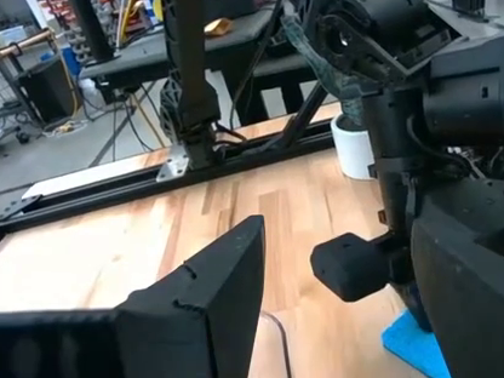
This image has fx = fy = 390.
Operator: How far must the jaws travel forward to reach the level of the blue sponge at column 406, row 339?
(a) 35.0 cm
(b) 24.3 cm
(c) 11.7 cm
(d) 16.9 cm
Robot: d
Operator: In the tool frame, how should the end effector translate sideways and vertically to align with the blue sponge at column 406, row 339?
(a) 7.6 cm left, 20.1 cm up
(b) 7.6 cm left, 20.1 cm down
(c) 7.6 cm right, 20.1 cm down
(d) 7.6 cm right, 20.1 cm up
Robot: c
